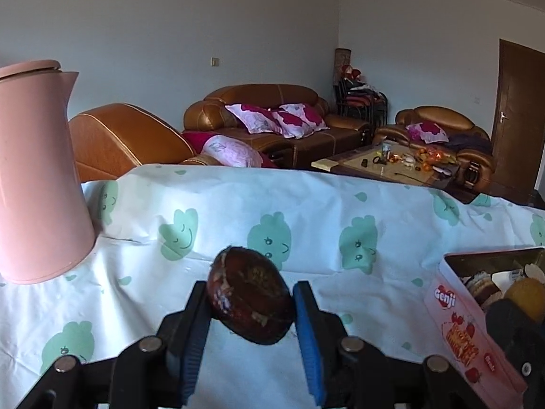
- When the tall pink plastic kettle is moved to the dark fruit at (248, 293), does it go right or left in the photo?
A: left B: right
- B
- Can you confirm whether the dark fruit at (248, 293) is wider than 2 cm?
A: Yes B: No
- A
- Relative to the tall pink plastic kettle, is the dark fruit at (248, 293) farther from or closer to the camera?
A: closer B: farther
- A
